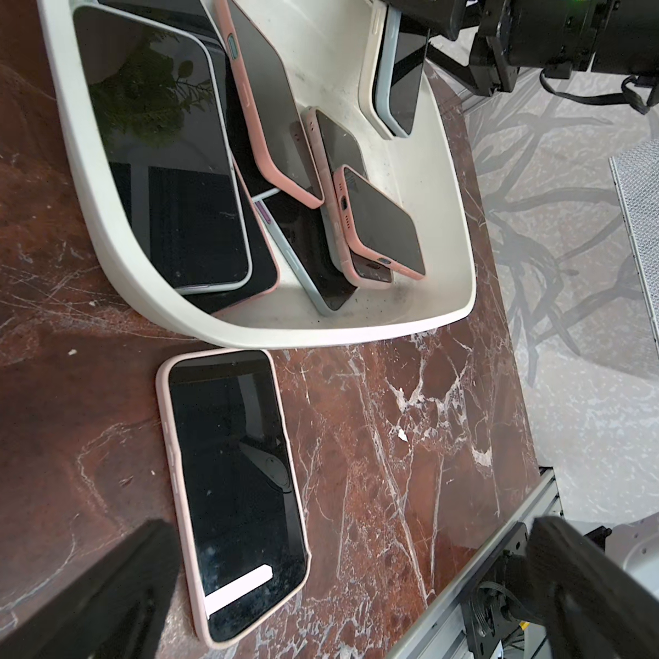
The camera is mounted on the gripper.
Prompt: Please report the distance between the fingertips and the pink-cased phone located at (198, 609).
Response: around 15 centimeters

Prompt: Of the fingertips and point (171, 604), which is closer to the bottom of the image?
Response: point (171, 604)

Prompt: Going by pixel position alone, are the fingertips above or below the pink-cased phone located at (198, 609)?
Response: above

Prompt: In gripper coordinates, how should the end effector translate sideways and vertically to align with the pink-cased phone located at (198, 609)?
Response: left by 8 centimeters, down by 12 centimeters

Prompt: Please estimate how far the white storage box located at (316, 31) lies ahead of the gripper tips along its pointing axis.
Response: around 36 centimeters

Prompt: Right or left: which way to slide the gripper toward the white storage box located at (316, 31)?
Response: left

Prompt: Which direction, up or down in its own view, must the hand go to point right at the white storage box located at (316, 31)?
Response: up

